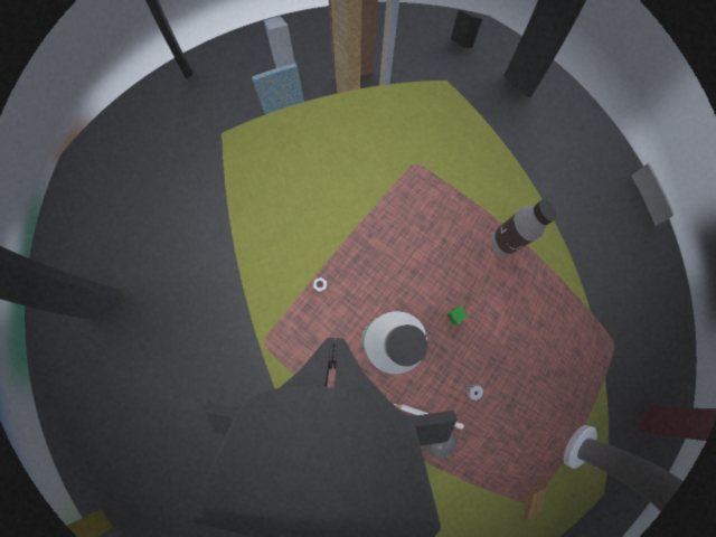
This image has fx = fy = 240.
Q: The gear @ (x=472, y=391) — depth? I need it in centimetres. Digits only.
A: 26.3
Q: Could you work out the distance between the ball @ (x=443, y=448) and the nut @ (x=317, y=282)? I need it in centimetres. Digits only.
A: 27.1
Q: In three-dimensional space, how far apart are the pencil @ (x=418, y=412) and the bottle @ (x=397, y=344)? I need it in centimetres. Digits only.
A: 18.1
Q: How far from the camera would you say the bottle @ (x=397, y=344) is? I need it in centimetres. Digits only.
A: 16.1
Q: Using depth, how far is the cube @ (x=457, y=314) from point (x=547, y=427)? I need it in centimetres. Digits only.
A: 28.9
